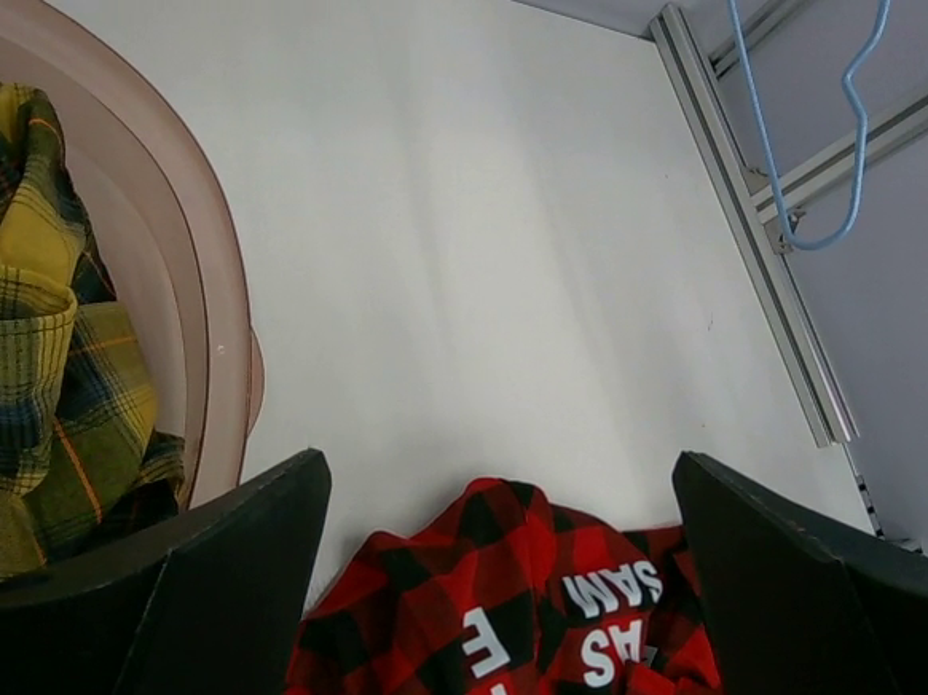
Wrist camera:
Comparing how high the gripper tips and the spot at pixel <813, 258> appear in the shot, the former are lower.
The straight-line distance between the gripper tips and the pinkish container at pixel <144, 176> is 0.31 m.
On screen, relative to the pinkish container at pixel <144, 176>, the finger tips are lower.
